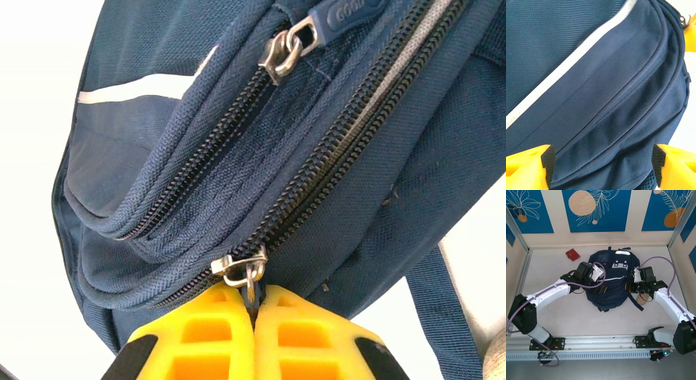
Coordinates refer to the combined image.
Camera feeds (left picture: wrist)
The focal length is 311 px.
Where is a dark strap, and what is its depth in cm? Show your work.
Position in the image: (443, 309)
Edge pixels: (421, 326), (463, 312)
Span in pixels = sqrt((463 - 421)**2 + (326 - 312)**2) = 44 px
Actual span ~ 2.4 cm
Depth = focal length * actual span / span in pixels = 311 * 2.4 / 44 = 17.0 cm
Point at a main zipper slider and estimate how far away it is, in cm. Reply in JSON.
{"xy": [241, 268], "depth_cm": 8.3}
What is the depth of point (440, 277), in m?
0.178
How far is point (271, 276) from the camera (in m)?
0.101
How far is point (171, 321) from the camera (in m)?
0.068
